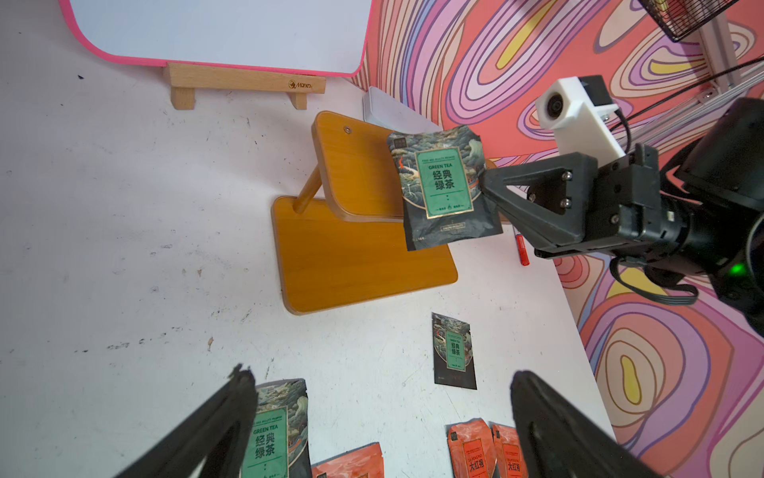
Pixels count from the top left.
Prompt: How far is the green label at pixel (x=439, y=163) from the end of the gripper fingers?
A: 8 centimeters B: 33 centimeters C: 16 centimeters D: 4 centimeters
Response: C

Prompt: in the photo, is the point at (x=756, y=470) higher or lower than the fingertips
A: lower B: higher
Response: A

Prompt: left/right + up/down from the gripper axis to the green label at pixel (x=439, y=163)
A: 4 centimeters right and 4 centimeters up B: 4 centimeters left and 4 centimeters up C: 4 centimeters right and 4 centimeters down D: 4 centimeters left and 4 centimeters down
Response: A

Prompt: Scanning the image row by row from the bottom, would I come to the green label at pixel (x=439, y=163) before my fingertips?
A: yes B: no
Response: B

